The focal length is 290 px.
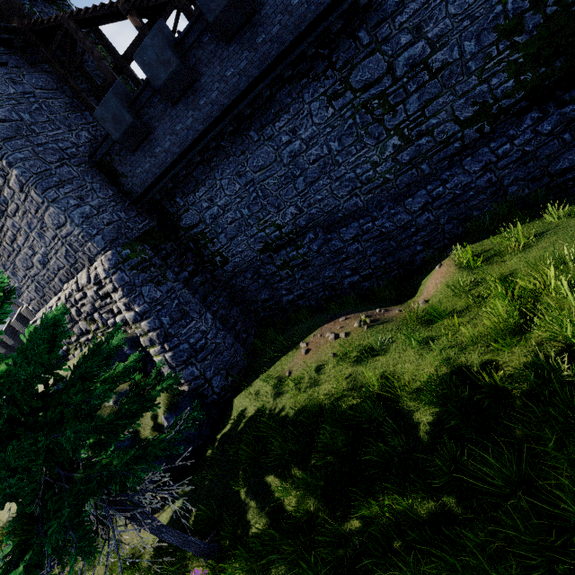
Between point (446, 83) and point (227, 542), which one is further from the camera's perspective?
point (446, 83)

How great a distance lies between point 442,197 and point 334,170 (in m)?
4.40

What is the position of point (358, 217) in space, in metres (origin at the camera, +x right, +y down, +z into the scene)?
(3.16, -3.12, 12.88)

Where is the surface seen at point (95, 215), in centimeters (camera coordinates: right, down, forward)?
(-843, -318, 1264)

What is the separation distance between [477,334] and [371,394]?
9.47 ft

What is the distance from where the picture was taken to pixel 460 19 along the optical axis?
8.89m

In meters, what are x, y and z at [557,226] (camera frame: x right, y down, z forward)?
(7.73, -1.74, 8.23)

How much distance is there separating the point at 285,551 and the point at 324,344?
5.71 m

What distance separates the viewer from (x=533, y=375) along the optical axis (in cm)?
493

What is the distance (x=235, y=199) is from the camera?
1360 cm

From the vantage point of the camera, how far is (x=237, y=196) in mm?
13508

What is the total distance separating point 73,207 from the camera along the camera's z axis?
12016 millimetres

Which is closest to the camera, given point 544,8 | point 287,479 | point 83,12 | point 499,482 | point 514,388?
point 499,482

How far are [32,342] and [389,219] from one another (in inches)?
474

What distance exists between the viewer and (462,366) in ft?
21.2

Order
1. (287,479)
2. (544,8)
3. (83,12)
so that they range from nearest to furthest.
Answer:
1. (287,479)
2. (544,8)
3. (83,12)

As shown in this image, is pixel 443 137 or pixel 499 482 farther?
pixel 443 137

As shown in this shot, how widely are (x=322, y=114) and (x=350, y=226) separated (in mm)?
4572

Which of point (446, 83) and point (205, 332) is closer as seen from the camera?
point (446, 83)

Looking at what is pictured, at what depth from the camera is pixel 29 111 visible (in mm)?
11992

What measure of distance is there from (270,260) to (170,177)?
20.0 ft

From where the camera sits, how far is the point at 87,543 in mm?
4262

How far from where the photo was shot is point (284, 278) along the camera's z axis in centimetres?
1497
